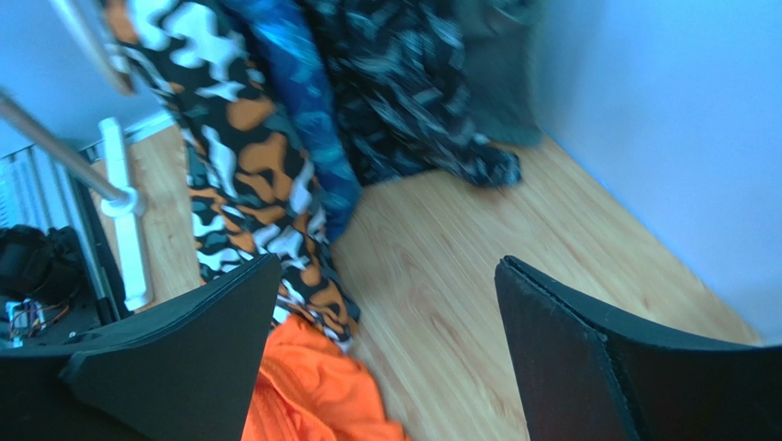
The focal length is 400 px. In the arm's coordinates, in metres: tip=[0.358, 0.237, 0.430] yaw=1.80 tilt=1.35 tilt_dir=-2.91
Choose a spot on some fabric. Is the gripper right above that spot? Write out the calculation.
Fabric: pixel (316, 403)
Spot straight below the gripper: (390, 374)
Offset right in the image ≈ -0.091 m
Offset up in the image ≈ -0.036 m
Image right, in the arm's axes = (cos(yaw), sin(yaw)) = (cos(1.80), sin(1.80)) = (-0.227, 0.974)
Image up, in the arm's axes = (-sin(yaw), cos(yaw)) = (-0.974, -0.227)
Move = offset right · image right + offset up · image up = -0.091 · (-0.227, 0.974) + (-0.036) · (-0.974, -0.227) = (0.056, -0.080) m
Target = tip + move = (0.358, 0.237) + (0.056, -0.080) = (0.414, 0.157) m
Length of the move = √(0.056² + (-0.080)²) = 0.098 m
Lined up (within 0.02 m)? 0.098 ≥ 0.02, so no
